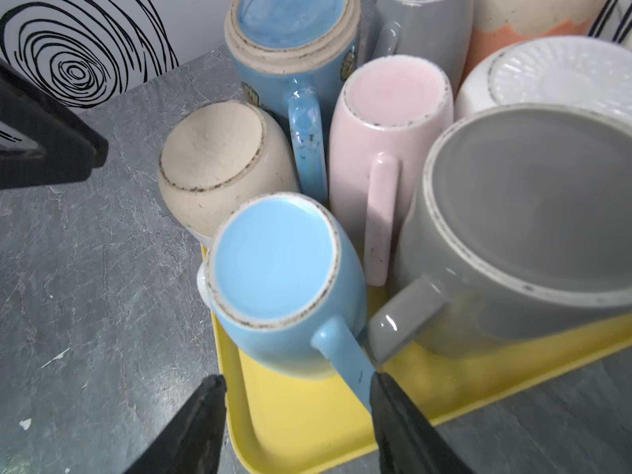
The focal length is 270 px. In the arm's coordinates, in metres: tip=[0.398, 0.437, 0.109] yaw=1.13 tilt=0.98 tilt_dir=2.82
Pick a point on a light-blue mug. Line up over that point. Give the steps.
Light-blue mug: pixel (291, 40)
Where the gripper would land: (319, 389)
Gap right in the image ≈ 0.004 m
Gap up in the image ≈ 0.158 m
Image right, in the arm's axes = (cos(yaw), sin(yaw)) = (cos(1.13), sin(1.13)) = (0.427, 0.904)
Image up, in the arm's axes = (-sin(yaw), cos(yaw)) = (-0.904, 0.427)
Move = gap right · image right + gap up · image up = 0.004 · (0.427, 0.904) + 0.158 · (-0.904, 0.427) = (-0.141, 0.071) m
Target = tip + move = (0.398, 0.437) + (-0.141, 0.071) = (0.257, 0.508) m
Distance to move = √((-0.141)² + 0.071²) = 0.158 m
Lined up before the move (within 0.02 m)? 0.158 ≥ 0.02, so no
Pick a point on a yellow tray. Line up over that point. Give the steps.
Yellow tray: pixel (299, 425)
Where the gripper would land: (319, 389)
Gap right in the image ≈ -0.013 m
Gap up in the image ≈ -0.018 m
Image right, in the arm's axes = (cos(yaw), sin(yaw)) = (cos(1.13), sin(1.13)) = (0.427, 0.904)
Image up, in the arm's axes = (-sin(yaw), cos(yaw)) = (-0.904, 0.427)
Move = gap right · image right + gap up · image up = -0.013 · (0.427, 0.904) + (-0.018) · (-0.904, 0.427) = (0.011, -0.019) m
Target = tip + move = (0.398, 0.437) + (0.011, -0.019) = (0.409, 0.418) m
Distance to move = √(0.011² + (-0.019)²) = 0.022 m
Lined up before the move (within 0.02 m)? 0.022 ≥ 0.02, so no
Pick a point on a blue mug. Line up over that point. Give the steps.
Blue mug: pixel (281, 275)
Where the gripper would land: (319, 389)
Gap right in the image ≈ -0.004 m
Gap up in the image ≈ 0.036 m
Image right, in the arm's axes = (cos(yaw), sin(yaw)) = (cos(1.13), sin(1.13)) = (0.427, 0.904)
Image up, in the arm's axes = (-sin(yaw), cos(yaw)) = (-0.904, 0.427)
Move = gap right · image right + gap up · image up = -0.004 · (0.427, 0.904) + 0.036 · (-0.904, 0.427) = (-0.034, 0.012) m
Target = tip + move = (0.398, 0.437) + (-0.034, 0.012) = (0.364, 0.449) m
Distance to move = √((-0.034)² + 0.012²) = 0.036 m
Lined up before the move (within 0.02 m)? 0.036 ≥ 0.02, so no
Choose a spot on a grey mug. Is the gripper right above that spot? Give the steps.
Grey mug: pixel (426, 28)
Where the gripper would land: (319, 389)
Gap right in the image ≈ 0.086 m
Gap up in the image ≈ 0.185 m
Image right, in the arm's axes = (cos(yaw), sin(yaw)) = (cos(1.13), sin(1.13)) = (0.427, 0.904)
Image up, in the arm's axes = (-sin(yaw), cos(yaw)) = (-0.904, 0.427)
Move = gap right · image right + gap up · image up = 0.086 · (0.427, 0.904) + 0.185 · (-0.904, 0.427) = (-0.131, 0.157) m
Target = tip + move = (0.398, 0.437) + (-0.131, 0.157) = (0.267, 0.594) m
Distance to move = √((-0.131)² + 0.157²) = 0.204 m
Lined up (within 0.02 m)? 0.204 ≥ 0.02, so no
